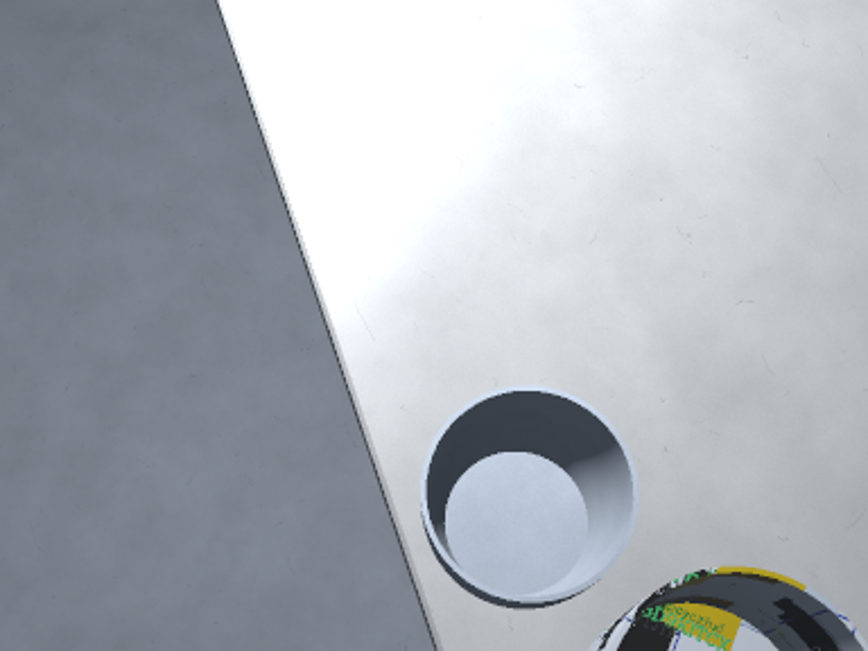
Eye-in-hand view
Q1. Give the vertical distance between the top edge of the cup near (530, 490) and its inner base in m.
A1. 0.06

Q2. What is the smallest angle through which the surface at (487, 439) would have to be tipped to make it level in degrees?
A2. 77

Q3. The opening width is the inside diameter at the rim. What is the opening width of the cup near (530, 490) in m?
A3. 0.07

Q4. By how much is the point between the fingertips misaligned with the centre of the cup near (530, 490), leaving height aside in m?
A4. 0.09

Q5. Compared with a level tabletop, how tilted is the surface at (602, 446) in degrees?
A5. 87

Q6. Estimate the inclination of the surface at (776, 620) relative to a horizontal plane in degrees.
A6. 89

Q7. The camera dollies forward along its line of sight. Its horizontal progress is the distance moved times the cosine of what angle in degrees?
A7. 69

